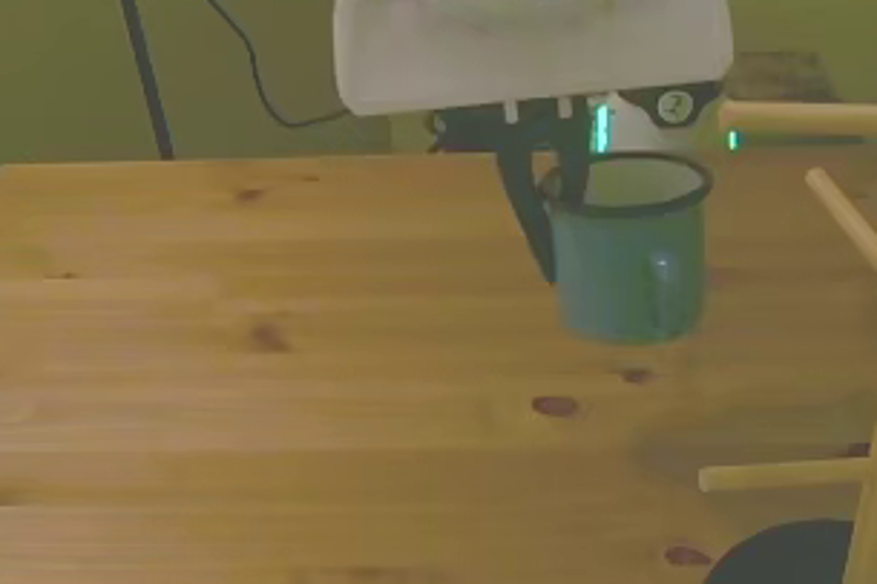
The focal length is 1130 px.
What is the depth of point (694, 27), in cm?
55.2
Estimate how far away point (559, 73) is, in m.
0.56
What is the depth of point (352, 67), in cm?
57.3
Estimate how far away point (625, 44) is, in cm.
55.7
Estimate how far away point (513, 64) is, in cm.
56.5
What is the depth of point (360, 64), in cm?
57.3
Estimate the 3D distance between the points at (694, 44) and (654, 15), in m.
0.02
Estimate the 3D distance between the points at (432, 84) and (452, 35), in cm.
2.7
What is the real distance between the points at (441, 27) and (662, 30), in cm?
11.0
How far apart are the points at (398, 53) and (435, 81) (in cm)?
2.4
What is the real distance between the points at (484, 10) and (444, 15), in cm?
2.1
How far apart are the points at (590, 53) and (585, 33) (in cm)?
1.0
